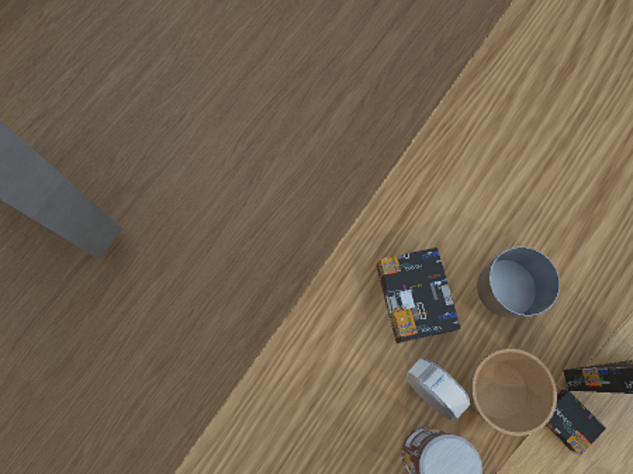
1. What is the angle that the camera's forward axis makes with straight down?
16°
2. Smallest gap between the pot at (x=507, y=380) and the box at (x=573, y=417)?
0.013m
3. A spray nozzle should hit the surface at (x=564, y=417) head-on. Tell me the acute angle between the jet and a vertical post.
0°
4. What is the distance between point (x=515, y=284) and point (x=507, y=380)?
0.140m
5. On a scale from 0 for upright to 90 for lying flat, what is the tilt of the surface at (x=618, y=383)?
0°
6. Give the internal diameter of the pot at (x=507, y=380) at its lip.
0.102m
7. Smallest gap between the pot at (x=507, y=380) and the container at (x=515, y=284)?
0.046m
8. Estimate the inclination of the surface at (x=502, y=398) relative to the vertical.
90°
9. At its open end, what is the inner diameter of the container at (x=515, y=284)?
0.093m
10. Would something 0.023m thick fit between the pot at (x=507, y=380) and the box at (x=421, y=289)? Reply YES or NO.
YES
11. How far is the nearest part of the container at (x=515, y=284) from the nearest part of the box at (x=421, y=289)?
0.047m
